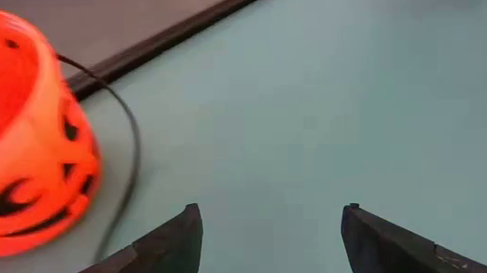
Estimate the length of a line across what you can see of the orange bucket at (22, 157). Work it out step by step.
Physical size ≈ 17.7 cm
Opposite edges: (22, 20), (22, 250)
Apparent size = 250 − 20 = 230 px
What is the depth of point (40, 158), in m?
0.20
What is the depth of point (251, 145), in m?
0.33
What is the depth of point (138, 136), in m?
0.34
